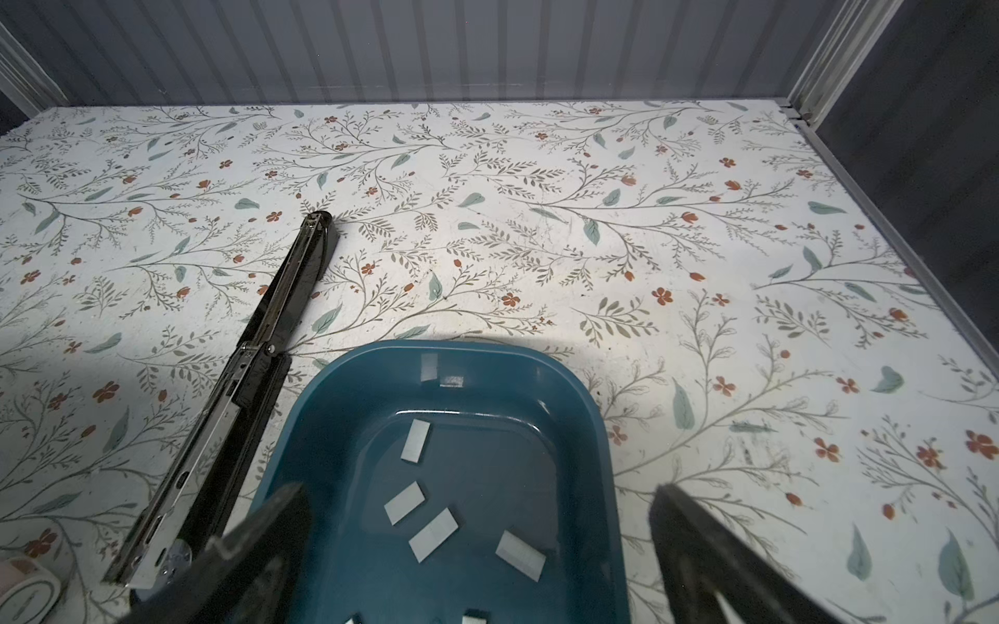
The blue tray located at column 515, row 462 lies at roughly twenty-two centimetres from the camera.
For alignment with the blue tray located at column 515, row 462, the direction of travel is right.
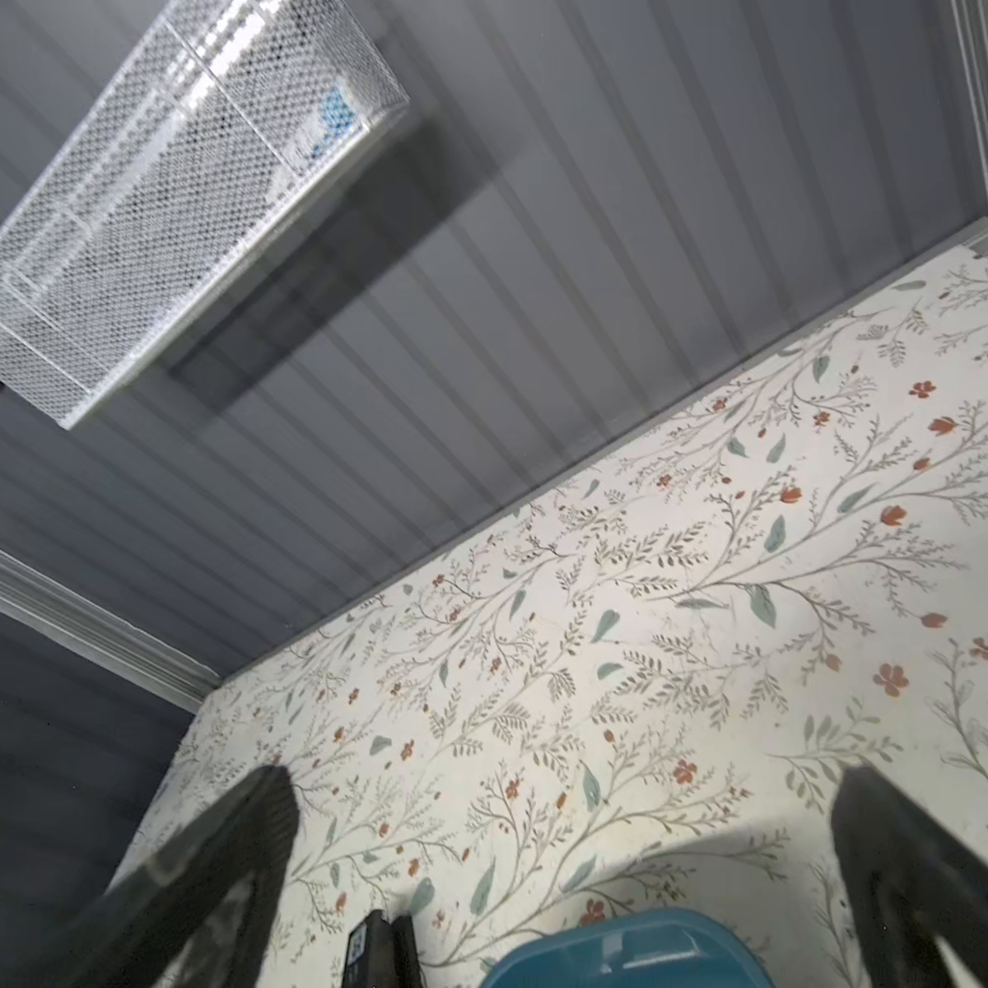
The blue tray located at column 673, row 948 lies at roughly twenty-four centimetres from the camera.
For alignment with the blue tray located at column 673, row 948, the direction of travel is right.
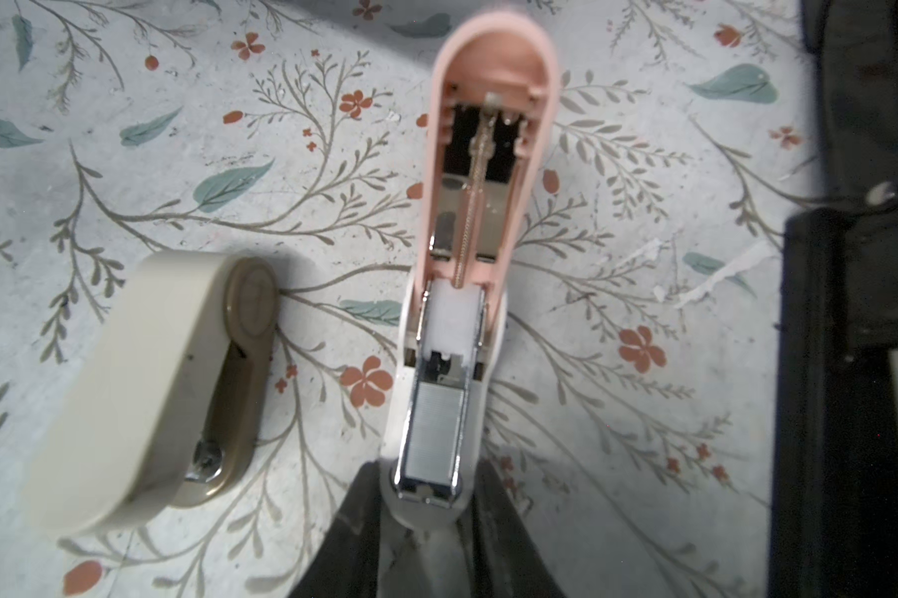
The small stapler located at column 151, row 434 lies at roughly seven centimetres from the camera.
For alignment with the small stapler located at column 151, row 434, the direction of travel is left.
